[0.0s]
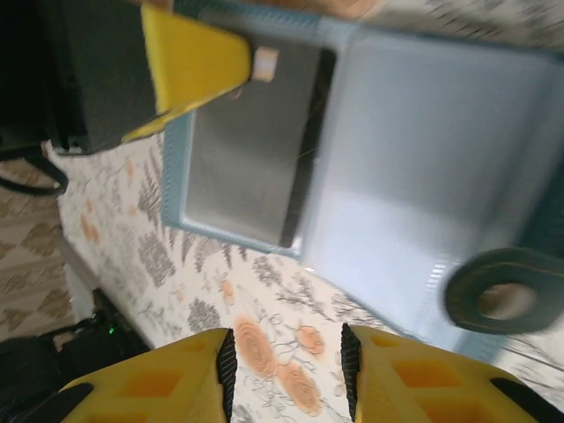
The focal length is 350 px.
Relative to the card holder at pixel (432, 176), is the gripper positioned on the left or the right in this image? left
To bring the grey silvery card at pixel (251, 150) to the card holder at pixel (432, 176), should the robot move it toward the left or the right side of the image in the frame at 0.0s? right
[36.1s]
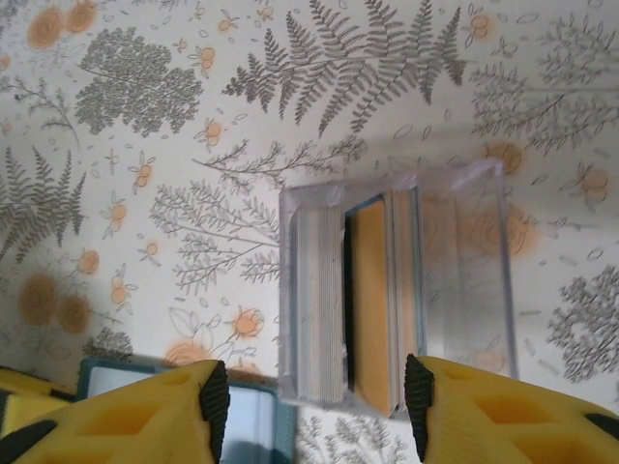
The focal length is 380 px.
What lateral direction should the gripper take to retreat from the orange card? left
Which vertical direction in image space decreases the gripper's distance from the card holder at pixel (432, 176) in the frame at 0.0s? up
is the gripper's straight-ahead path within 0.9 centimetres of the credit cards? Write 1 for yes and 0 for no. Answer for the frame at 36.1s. 0
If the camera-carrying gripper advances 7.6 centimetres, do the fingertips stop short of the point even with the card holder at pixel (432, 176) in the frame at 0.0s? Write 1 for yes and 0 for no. 0
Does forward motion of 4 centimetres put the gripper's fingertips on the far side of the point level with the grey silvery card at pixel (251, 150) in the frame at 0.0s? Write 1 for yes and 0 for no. 0
